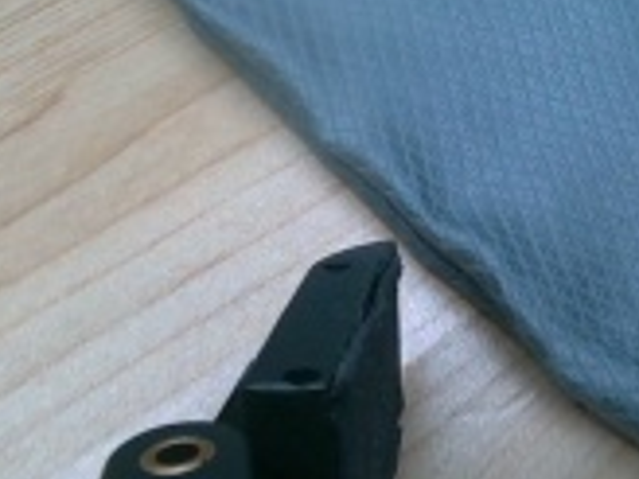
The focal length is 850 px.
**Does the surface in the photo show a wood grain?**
Yes, the surface has a visible wood grain.

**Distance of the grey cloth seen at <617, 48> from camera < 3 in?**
No.

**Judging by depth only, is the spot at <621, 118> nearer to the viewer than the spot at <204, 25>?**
Yes.

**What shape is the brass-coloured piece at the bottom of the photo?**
A round ring

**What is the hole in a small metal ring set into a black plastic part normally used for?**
Holding a screw or pin

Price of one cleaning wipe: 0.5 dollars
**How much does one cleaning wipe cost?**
0.5 dollars

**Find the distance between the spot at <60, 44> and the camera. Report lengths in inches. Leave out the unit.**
6.0

